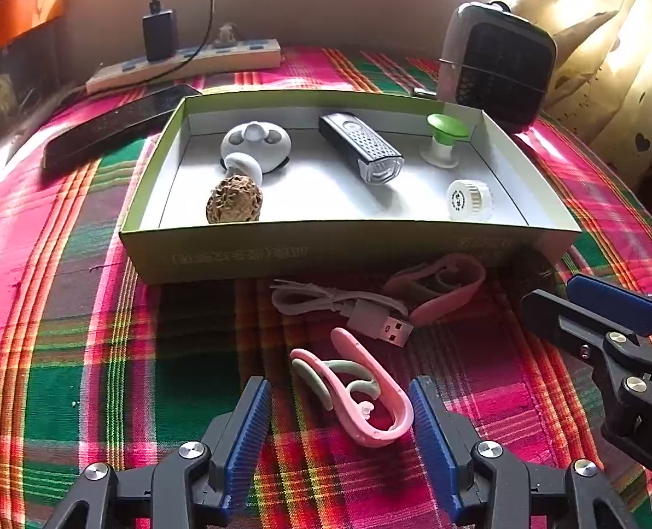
The z-distance from the camera to pixel [345, 418] is 111 mm.
As for pixel [590, 171] and pixel [369, 312], the farther away is pixel [590, 171].
Seen from the camera, of pixel [331, 387] and pixel [594, 122] the further one is pixel [594, 122].
